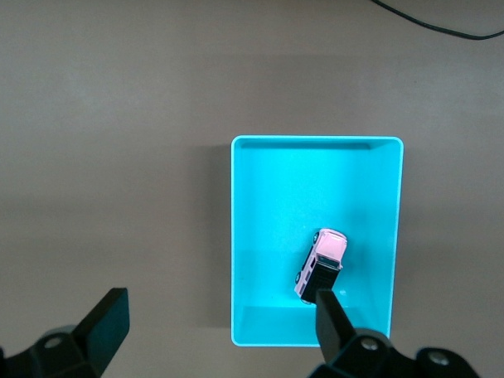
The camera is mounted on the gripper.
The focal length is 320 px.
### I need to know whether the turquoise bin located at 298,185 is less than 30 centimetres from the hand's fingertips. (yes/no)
No

